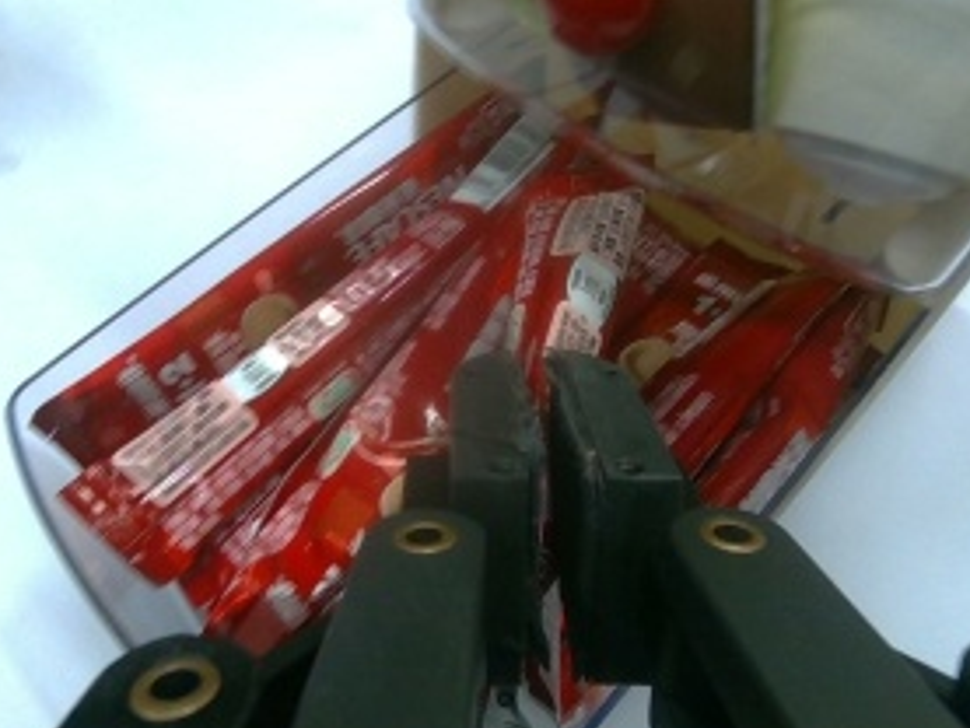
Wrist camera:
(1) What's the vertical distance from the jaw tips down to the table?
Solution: 9.6 centimetres
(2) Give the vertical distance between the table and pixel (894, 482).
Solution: 0.0 centimetres
